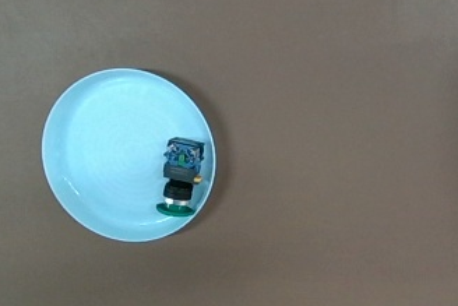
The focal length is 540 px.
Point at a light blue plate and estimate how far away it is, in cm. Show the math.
Location: (113, 122)
Edges: (128, 69), (128, 241)
Size in pixels = 241 - 69 = 172 px
Actual size: about 18.3 cm
Depth = focal length * actual size / size in pixels = 540 * 18.3 / 172 = 57.5 cm
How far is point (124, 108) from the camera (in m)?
0.570
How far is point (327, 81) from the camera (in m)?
0.557
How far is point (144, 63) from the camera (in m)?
0.562
